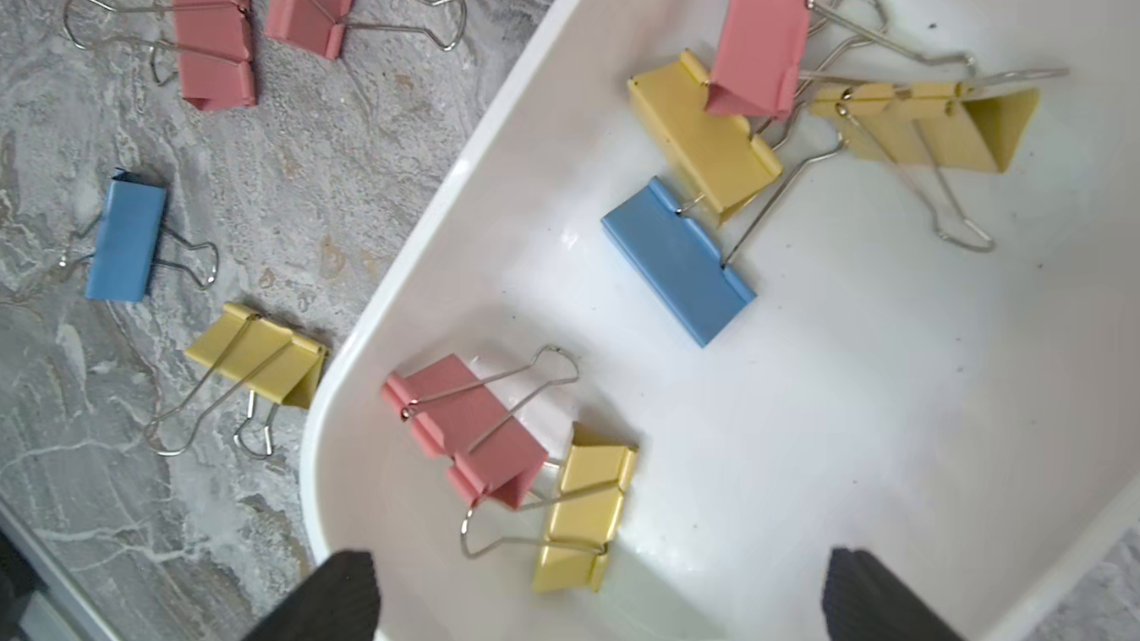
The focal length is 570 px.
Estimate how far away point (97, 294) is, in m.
0.25
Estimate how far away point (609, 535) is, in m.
0.20
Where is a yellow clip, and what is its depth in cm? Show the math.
Pixel: (725, 160)
Edge pixels: (650, 71), (751, 198)
Span in the image = √((751 - 650)² + (198 - 71)²) = 162 px
Physical span ≈ 4.9 cm
Depth = focal length · physical span / span in the image = 570 · 4.9 / 162 = 17.2 cm
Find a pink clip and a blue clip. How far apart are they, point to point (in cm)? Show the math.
Pink clip: pixel (759, 50), depth ≈ 16.6 cm
Blue clip: pixel (663, 240), depth ≈ 18.8 cm
Offset across the image ≈ 5.8 cm
Depth offset = 18.8 - 16.6 = 2.2 cm
Straight-line distance = √(offset across the image² + depth offset²) = √(5.8² + 2.2²) = 6.2 cm
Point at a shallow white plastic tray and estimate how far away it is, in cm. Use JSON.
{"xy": [950, 409], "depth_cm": 17.8}
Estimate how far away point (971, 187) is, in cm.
17.5
